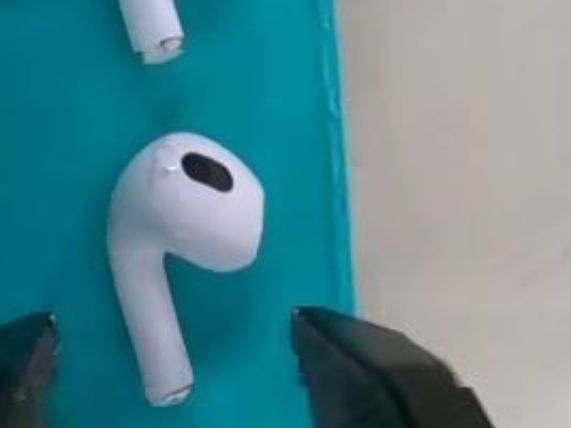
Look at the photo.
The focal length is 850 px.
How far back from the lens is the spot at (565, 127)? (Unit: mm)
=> ~131 millimeters
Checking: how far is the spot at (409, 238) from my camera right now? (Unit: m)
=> ~0.125 meters
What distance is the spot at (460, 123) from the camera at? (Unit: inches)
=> ~5.0 inches
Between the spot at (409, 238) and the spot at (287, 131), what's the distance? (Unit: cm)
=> ~2.4 centimeters
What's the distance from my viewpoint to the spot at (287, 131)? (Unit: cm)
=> ~11.7 centimeters
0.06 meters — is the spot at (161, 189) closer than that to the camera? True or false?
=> False
